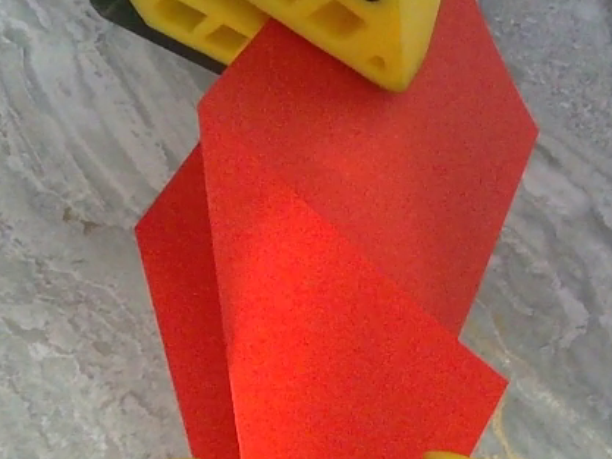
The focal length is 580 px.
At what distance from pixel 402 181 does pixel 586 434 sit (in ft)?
0.288

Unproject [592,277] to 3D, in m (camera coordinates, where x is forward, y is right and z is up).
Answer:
(0.178, 0.090, -0.015)

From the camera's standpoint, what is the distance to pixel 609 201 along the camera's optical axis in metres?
0.193

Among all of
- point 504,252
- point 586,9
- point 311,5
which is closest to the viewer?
point 311,5

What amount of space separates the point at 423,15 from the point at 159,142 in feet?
0.321

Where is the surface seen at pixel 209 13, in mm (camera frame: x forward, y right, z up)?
(122, -20, 45)

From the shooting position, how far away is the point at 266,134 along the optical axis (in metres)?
0.119

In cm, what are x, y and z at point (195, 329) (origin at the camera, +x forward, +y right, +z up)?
(14.9, -2.9, -2.6)

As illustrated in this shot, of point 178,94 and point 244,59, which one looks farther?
point 178,94

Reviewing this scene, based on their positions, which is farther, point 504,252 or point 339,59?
point 504,252

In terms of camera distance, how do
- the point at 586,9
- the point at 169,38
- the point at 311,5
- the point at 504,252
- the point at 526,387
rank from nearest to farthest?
the point at 311,5 < the point at 169,38 < the point at 526,387 < the point at 504,252 < the point at 586,9

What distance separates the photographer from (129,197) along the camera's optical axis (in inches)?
6.86

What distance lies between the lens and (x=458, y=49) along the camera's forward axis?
0.531 feet

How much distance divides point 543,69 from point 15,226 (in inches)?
7.54

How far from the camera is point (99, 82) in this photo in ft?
0.636

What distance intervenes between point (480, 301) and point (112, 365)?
0.348ft

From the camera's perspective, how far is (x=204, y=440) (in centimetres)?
13.9

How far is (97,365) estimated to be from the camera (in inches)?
5.86

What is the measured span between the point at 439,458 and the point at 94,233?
0.120m

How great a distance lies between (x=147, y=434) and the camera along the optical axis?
14.2cm

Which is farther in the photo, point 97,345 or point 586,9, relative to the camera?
point 586,9

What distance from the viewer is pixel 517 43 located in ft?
0.736

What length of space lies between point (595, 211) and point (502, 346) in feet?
0.203
